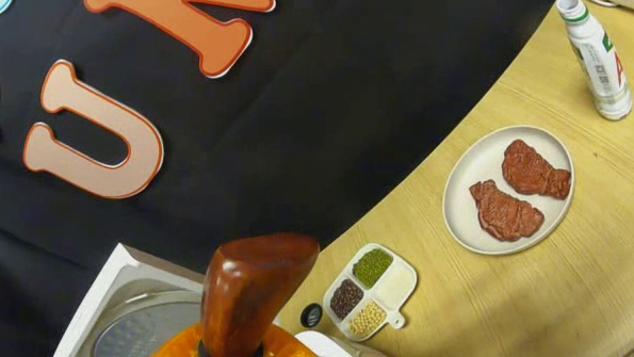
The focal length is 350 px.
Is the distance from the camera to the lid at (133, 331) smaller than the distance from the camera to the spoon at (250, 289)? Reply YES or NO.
NO.
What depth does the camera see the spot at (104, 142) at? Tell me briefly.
The depth of the spot at (104, 142) is 58 centimetres.
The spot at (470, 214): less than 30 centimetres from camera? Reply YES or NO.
NO.
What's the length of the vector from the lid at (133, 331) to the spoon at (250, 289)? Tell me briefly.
Going straight from the lid at (133, 331) to the spoon at (250, 289) covers 28 centimetres.
